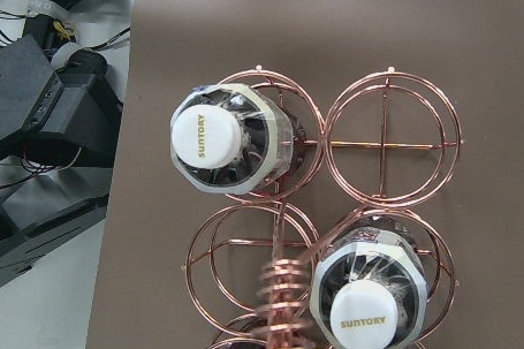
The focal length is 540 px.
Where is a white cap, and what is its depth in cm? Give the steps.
Position in the image: (206, 131)
Edges: (172, 137), (241, 137)
Size in the image = 241 - 172 = 69 px
True size ≈ 3.3 cm
Depth = focal length × true size / size in the image = 540 × 3.3 / 69 = 25.8 cm
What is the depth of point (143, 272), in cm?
47.0
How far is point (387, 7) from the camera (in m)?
0.456
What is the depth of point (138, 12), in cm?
47.5
